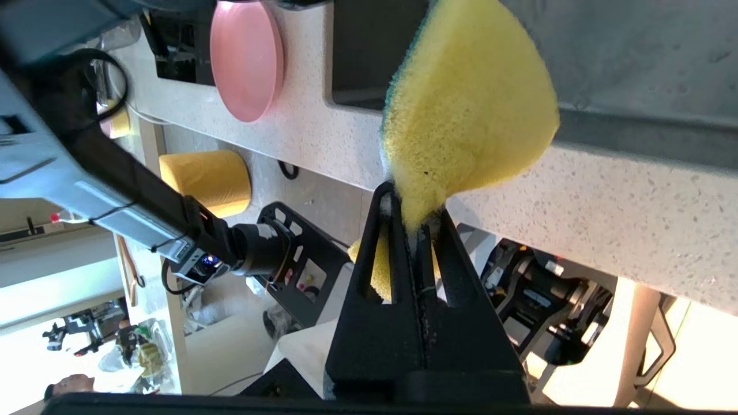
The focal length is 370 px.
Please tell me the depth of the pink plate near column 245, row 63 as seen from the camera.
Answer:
about 617 millimeters
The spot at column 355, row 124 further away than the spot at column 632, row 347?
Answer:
nope
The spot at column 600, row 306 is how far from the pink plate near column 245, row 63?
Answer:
about 1058 millimeters
